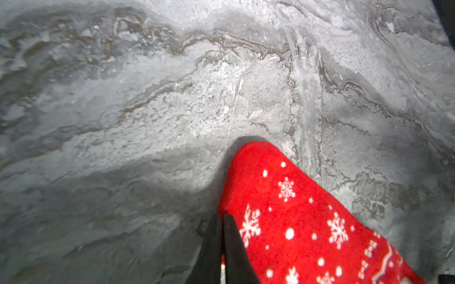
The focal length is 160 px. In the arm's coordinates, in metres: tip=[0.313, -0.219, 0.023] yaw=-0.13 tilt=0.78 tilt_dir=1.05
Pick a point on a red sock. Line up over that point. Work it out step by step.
Red sock: pixel (295, 221)
Spot straight below the gripper: (224, 224)
Offset right in the picture ≈ 0.055 m
Offset up in the picture ≈ -0.003 m
Picture right, in the arm's axes = (cos(yaw), sin(yaw)) = (cos(-0.13), sin(-0.13)) = (0.992, -0.130)
Picture up, in the arm's axes = (-sin(yaw), cos(yaw)) = (0.130, 0.992)
Move = offset right · picture right + offset up · picture up = 0.055 · (0.992, -0.130) + (-0.003) · (0.130, 0.992) = (0.054, -0.010) m
Goal = tip + move = (0.313, -0.219) + (0.054, -0.010) = (0.367, -0.229) m
Length of the move = √(0.054² + (-0.010)²) = 0.055 m
Already lined up (within 0.02 m)? 0.055 ≥ 0.02, so no
